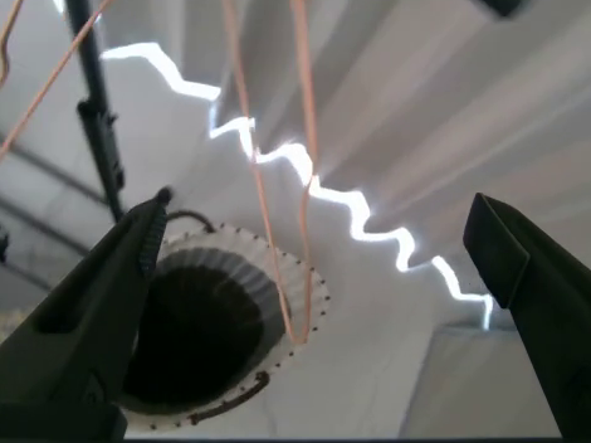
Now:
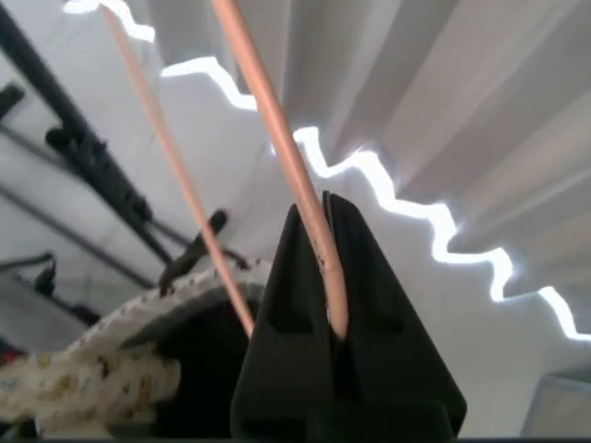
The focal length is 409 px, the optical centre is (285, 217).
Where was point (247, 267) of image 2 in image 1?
[213, 231]
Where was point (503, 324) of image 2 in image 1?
[406, 289]
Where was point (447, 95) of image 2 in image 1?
[370, 97]
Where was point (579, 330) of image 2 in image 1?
[462, 291]
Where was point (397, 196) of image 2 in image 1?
[322, 184]
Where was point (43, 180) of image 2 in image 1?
out of view
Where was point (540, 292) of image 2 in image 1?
[433, 262]
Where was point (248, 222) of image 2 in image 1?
[191, 199]
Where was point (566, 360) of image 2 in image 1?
[452, 314]
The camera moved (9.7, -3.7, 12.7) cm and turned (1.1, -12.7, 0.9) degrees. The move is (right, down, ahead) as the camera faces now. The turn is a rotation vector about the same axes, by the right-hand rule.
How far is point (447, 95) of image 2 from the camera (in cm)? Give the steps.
Match in image 1: (370, 97)
Lens distortion: small
Without the rotation = (370, 97) rotated by (-1.1, 12.7, -0.9) degrees = (468, 95)
Parallax in x = 468 - 447 = 21 px
Pixels from centre = 468 - 285 = 183 px
Depth = (focal length * move right - pixels from centre * move ahead) / parallax = (409 * 9.7 - 183 * 12.7) / 21 = (3967.3 - 2324.1) / 21 = 1643.2 / 21 = 78.2 cm
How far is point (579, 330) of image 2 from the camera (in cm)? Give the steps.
Match in image 1: (462, 291)
Lens distortion: small
Without the rotation = (462, 291) rotated by (-1.1, 12.7, -0.9) degrees = (586, 306)
Parallax in y = 306 - 330 = -24 px
Pixels from centre = 306 - 217 = 89 px
Depth = (focal length * move down - pixels from centre * move ahead) / parallax = (409 * (-3.7) - 89 * 12.7) / (-24) = (-1513.3 - 1130.3) / (-24) = -2643.6 / (-24) = 110.1 cm
